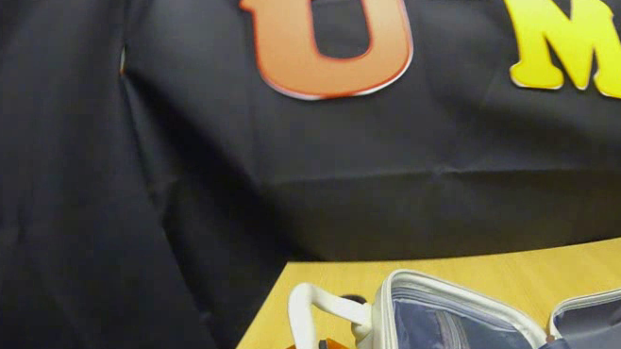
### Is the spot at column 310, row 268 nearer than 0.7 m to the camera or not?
yes

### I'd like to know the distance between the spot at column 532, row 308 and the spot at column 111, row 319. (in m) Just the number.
0.671

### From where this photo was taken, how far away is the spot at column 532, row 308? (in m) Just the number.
0.275

